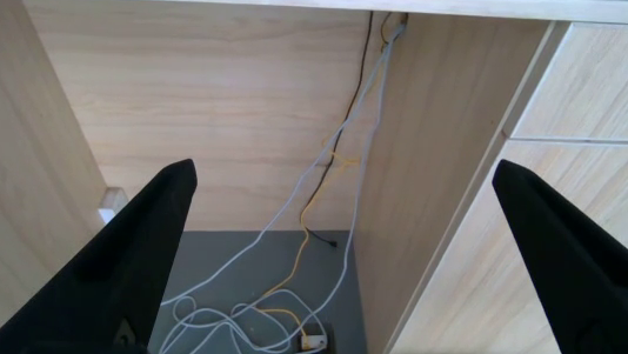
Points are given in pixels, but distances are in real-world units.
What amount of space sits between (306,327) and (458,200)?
0.72 meters

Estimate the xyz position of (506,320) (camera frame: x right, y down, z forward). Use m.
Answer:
(0.358, 0.267, 0.720)

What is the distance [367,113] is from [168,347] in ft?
2.65

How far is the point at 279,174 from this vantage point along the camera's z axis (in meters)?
1.13

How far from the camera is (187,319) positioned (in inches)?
43.53

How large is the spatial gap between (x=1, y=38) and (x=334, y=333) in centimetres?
99.4

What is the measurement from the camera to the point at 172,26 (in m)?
0.83

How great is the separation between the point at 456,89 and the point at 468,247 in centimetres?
21.9

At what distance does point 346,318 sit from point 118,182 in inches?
29.79

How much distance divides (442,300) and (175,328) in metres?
0.76

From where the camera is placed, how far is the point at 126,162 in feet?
3.56

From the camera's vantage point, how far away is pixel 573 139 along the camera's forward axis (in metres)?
0.41

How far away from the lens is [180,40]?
85.0 centimetres

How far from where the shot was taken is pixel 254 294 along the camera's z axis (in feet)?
3.79

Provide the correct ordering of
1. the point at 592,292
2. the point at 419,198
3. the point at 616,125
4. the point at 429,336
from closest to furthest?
the point at 592,292, the point at 616,125, the point at 419,198, the point at 429,336

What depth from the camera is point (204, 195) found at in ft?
3.90

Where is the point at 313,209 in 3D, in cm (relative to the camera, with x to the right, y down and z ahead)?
(0.3, 10.6, 123.4)

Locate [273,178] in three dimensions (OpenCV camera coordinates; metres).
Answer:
(-0.112, 0.007, 1.140)

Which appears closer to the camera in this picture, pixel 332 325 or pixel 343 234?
pixel 332 325

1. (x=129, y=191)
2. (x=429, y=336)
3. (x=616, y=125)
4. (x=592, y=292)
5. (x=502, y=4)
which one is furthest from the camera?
(x=129, y=191)

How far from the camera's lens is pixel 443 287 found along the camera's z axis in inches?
24.94

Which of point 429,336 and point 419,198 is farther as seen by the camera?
point 429,336

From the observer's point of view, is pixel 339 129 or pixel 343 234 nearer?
pixel 339 129
